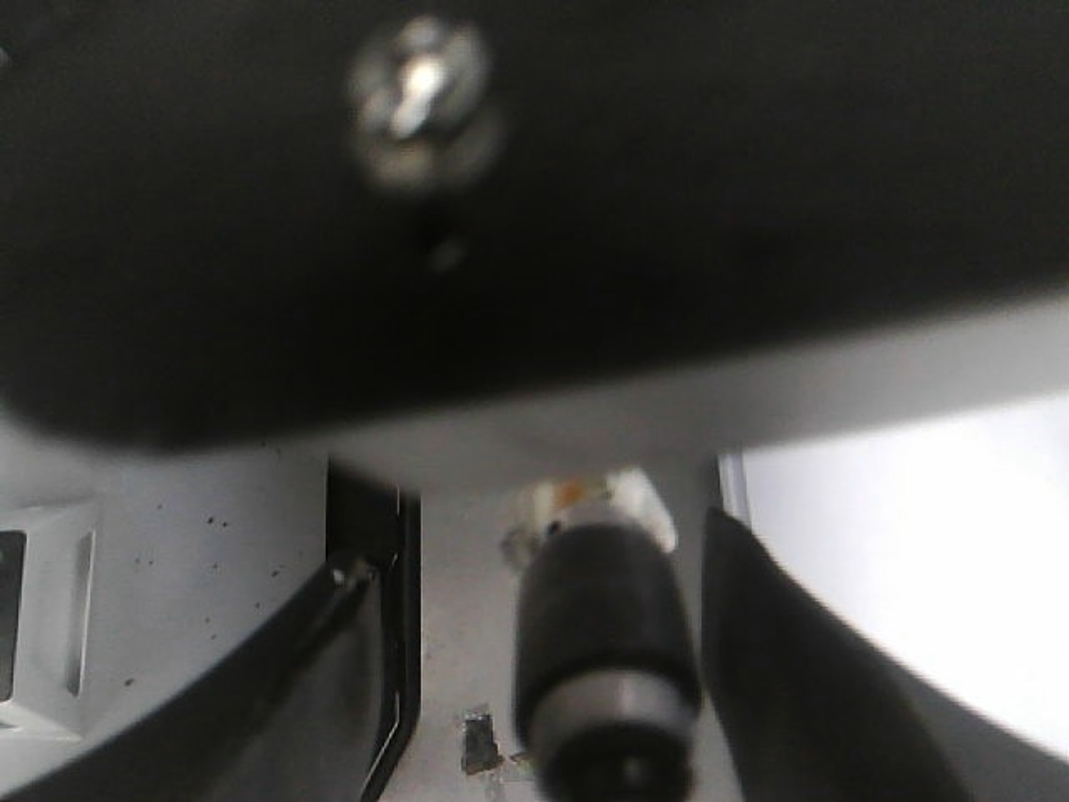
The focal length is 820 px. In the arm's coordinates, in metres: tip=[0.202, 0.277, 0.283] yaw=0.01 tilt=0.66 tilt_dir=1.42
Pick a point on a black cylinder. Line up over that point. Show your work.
Black cylinder: at (603, 652)
Where the gripper would land: (550, 607)
Offset right in the image: about 0.003 m
Offset up in the image: about -0.006 m
Image right, in the arm's axes = (cos(yaw), sin(yaw)) = (cos(0.01), sin(0.01)) = (1.000, 0.010)
Image up, in the arm's axes = (-sin(yaw), cos(yaw)) = (-0.010, 1.000)
Move = offset right * image right + offset up * image up = 0.003 * (1.000, 0.010) + (-0.006) * (-0.010, 1.000) = (0.003, -0.006) m
Target = tip + move = (0.202, 0.277) + (0.003, -0.006) = (0.205, 0.271) m
Distance to move = sqrt(0.003^2 + (-0.006)^2) = 0.007 m
Lined up before the move (within 0.02 m)? 0.007 < 0.02, so yes
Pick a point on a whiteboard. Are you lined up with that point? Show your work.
Whiteboard: at (902, 550)
Where the gripper would land: (550, 607)
Offset right in the image: about 0.197 m
Offset up in the image: about 0.030 m
Image right, in the arm's axes = (cos(yaw), sin(yaw)) = (cos(0.01), sin(0.01)) = (1.000, 0.010)
Image up, in the arm's axes = (-sin(yaw), cos(yaw)) = (-0.010, 1.000)
Move = offset right * image right + offset up * image up = 0.197 * (1.000, 0.010) + 0.030 * (-0.010, 1.000) = (0.197, 0.032) m
Target = tip + move = (0.202, 0.277) + (0.197, 0.032) = (0.399, 0.309) m
Distance to move = sqrt(0.197^2 + 0.032^2) = 0.200 m
Lined up (within 0.02 m)? 0.200 >= 0.02, so no
